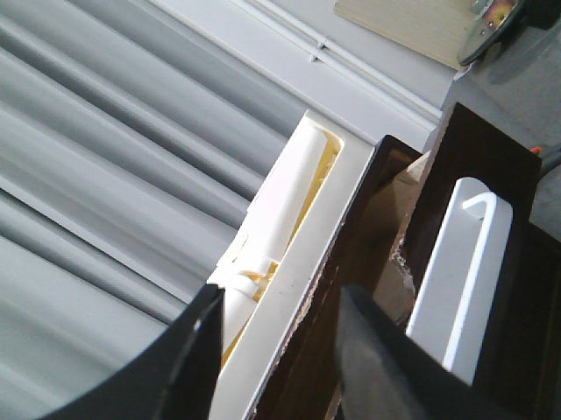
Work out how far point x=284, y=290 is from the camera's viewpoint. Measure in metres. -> Its depth is about 0.315 metres.
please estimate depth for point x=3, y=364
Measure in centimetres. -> It's 71.1 centimetres away.
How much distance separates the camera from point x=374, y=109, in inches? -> 47.8 inches from the camera.
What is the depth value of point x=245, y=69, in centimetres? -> Its depth is about 112.5 centimetres.
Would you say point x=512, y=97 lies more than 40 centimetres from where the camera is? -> Yes
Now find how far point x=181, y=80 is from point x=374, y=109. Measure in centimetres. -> Just about 53.6 centimetres.
